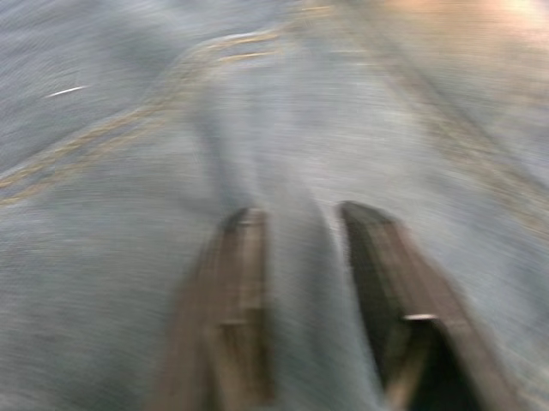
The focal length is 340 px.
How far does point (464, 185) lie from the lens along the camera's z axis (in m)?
0.126

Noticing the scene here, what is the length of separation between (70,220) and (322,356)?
8.5cm

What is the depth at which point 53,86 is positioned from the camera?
0.127 meters

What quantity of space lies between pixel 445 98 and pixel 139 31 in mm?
132

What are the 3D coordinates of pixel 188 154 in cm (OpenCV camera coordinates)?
(-3.0, -1.6, 12.1)

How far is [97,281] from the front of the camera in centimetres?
9.5

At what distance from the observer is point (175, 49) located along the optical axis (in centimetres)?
13.8

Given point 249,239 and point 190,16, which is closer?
point 249,239

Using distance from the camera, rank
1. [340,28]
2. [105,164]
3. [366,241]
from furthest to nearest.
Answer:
[340,28], [105,164], [366,241]

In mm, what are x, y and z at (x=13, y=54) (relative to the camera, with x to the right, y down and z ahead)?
(-100, -56, 130)

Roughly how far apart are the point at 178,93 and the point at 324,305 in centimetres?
9.5

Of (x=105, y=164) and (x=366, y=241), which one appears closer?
(x=366, y=241)

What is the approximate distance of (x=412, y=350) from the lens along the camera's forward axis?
0.062 metres

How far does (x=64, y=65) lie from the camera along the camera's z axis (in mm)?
132

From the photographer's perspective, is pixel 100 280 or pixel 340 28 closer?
pixel 100 280

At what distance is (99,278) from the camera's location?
9.5 centimetres

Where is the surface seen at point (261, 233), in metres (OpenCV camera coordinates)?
(-0.003, 0.008, 0.087)

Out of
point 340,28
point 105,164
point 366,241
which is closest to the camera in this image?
point 366,241

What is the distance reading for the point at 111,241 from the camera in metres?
0.102

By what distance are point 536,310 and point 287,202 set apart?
0.081 meters

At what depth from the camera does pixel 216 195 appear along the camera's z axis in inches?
4.42

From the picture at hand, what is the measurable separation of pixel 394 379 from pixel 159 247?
2.82 inches

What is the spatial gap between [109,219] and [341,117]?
0.305ft
